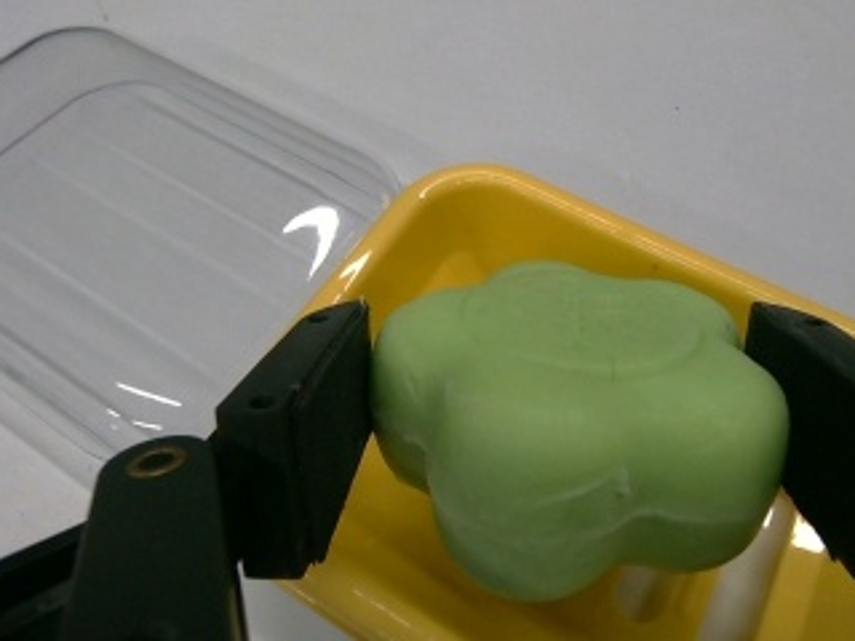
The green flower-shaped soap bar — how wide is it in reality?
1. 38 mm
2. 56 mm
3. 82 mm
2.
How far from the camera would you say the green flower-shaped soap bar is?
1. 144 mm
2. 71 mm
2.
